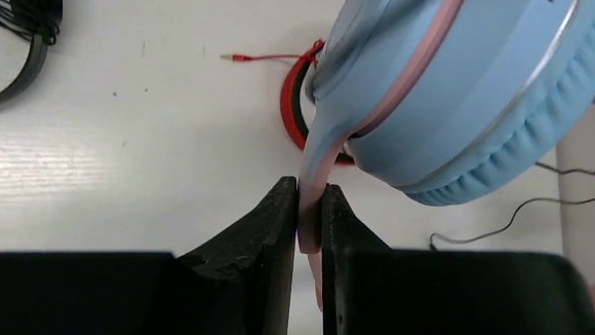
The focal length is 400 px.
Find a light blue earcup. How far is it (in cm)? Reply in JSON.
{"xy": [522, 63], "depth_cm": 8.1}
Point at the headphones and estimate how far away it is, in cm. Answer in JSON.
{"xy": [32, 16], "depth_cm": 33.2}
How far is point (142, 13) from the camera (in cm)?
42.5
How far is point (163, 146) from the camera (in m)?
0.424
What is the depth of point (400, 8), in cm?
9.0
